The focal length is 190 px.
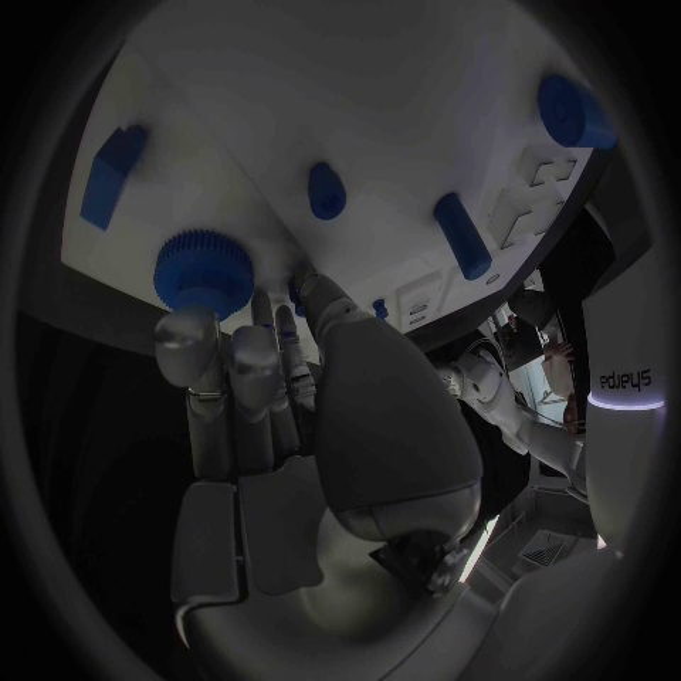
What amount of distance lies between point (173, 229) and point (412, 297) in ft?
0.745

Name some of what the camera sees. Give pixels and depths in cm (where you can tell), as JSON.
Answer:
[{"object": "blue block", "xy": [112, 172]}, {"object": "blue toothed gear", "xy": [202, 270], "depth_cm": 8.5}]

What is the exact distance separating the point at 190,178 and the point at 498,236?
22.3 cm

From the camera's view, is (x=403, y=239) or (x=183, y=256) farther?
(x=403, y=239)

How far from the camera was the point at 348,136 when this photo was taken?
6.1 centimetres

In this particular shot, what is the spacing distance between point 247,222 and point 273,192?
0.094ft

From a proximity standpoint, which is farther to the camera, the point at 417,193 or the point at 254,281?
the point at 254,281

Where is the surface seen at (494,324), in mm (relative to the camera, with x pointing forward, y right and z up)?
(1367, 1433, 108)

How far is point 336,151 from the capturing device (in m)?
0.066

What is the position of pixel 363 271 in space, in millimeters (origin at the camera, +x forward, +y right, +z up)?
(152, 24, 44)

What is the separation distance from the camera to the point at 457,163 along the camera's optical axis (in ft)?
0.253

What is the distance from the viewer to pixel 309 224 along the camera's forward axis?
0.096 m

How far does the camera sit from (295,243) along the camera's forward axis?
0.115 meters

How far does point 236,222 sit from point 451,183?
127 mm

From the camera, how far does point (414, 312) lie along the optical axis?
0.262 metres

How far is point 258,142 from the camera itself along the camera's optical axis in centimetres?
5.3

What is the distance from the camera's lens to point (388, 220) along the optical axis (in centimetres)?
10.8

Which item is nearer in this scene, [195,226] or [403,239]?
[195,226]
